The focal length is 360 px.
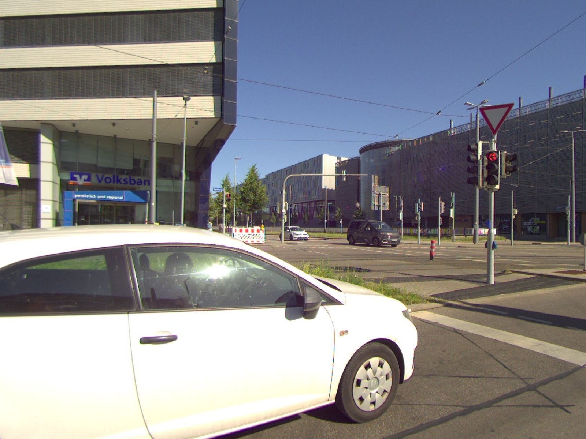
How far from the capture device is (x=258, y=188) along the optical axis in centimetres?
3647

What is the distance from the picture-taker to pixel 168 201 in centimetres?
3802

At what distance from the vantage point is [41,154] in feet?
92.0

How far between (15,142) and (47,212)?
6.22 meters

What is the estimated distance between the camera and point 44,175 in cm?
2815

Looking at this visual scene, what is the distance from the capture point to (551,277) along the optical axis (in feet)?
30.1

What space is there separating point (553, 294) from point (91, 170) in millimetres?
32833

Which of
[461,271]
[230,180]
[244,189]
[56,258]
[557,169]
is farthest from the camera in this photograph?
[557,169]

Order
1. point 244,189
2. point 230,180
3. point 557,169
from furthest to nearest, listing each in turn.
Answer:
point 557,169 → point 230,180 → point 244,189

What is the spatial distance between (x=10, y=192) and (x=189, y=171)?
1444 centimetres

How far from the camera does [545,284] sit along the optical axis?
815cm

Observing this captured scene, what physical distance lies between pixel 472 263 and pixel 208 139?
2574 cm

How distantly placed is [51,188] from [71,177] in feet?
6.88

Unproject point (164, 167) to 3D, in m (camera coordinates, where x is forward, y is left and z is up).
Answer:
(37.66, 12.98, 5.11)

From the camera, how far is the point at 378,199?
34.0 m

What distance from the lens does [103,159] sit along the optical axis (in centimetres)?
3163

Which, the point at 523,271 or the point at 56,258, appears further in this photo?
the point at 523,271

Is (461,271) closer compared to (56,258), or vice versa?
(56,258)

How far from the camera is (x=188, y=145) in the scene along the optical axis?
34498mm

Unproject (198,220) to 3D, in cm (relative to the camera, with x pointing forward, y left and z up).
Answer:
(3441, 877, -9)

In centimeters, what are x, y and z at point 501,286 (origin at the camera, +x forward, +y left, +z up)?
(796, -479, -149)

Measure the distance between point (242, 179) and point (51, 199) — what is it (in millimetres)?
15442

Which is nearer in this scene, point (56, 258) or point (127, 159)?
point (56, 258)
